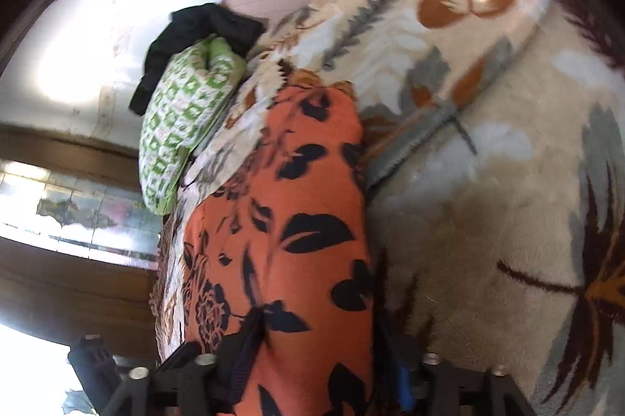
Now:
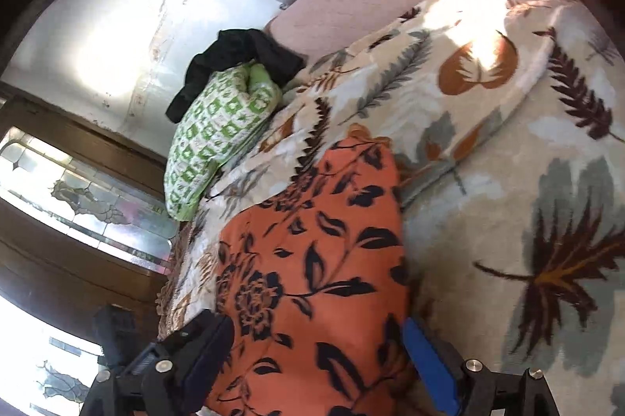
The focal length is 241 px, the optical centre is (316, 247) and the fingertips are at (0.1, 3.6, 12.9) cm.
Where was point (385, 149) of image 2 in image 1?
[342, 96]
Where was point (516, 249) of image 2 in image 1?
[558, 243]
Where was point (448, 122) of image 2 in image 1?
[438, 59]
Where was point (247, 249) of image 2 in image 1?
[202, 250]
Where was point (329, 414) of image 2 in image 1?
out of view
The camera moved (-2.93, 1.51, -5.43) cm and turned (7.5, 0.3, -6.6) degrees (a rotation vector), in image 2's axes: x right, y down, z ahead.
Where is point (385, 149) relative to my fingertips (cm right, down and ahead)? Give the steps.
Same point in image 1: (342, 96)
Lens distortion: too large to triangulate
Depth ≈ 17.7 cm
Right of the camera ≈ 5.6 cm
Down from the camera ≈ -7.9 cm
From the fingertips = (right, down, depth) − fingertips = (5.6, -7.9, 17.7) − (0.1, 3.6, 12.9) = (5.5, -11.5, 4.8) cm
Between the fingers? no
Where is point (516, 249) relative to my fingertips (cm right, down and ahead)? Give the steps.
Same point in image 1: (558, 243)
Lens distortion: too large to triangulate
Depth ≈ 11.0 cm
Right of the camera ≈ 12.3 cm
Down from the camera ≈ 0.1 cm
From the fingertips = (right, down, depth) − fingertips = (12.3, 0.1, 11.0) − (0.1, 3.6, 12.9) = (12.2, -3.5, -1.9) cm
Between the fingers? no
